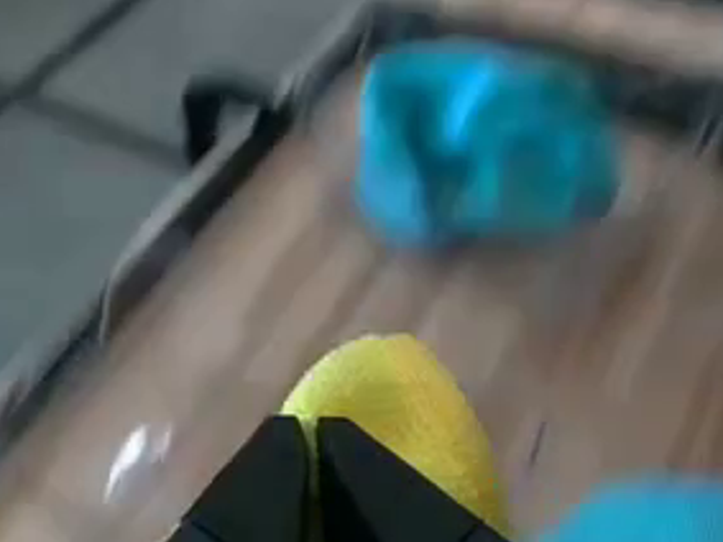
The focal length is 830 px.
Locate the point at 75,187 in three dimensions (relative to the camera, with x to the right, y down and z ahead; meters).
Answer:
(-0.710, -0.207, 1.985)

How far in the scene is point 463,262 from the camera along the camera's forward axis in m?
0.633

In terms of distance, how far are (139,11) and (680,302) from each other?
90.68 inches

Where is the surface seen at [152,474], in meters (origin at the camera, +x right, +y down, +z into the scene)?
(-0.132, 0.128, 0.502)

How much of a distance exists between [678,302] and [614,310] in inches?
1.77

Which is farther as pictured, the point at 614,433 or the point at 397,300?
the point at 397,300

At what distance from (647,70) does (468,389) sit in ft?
1.275

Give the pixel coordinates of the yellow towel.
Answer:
[384, 397]

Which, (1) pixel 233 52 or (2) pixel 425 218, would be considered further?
(1) pixel 233 52

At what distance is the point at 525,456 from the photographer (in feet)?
1.710

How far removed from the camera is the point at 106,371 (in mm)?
556

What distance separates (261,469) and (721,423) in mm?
517

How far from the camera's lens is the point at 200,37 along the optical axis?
2459 millimetres

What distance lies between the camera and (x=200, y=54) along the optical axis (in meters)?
2.384

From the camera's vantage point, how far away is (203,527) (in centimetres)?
7.0

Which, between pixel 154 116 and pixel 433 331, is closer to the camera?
pixel 433 331

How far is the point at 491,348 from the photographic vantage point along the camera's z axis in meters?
0.577

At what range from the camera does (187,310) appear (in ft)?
1.951
